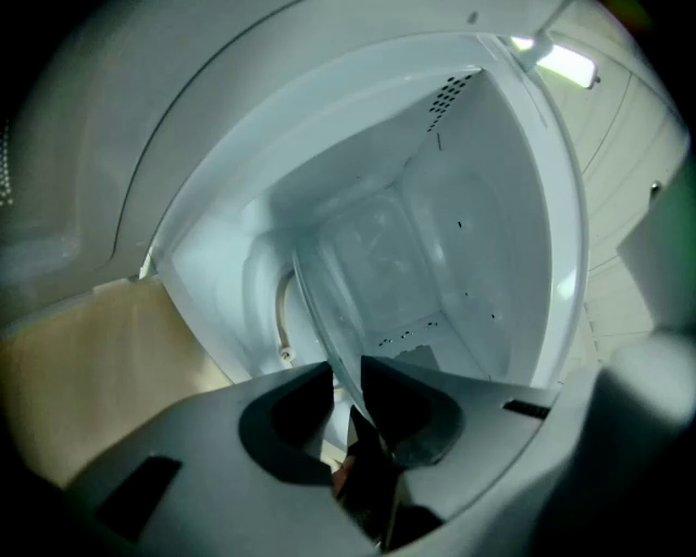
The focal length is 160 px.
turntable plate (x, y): column 370, row 260
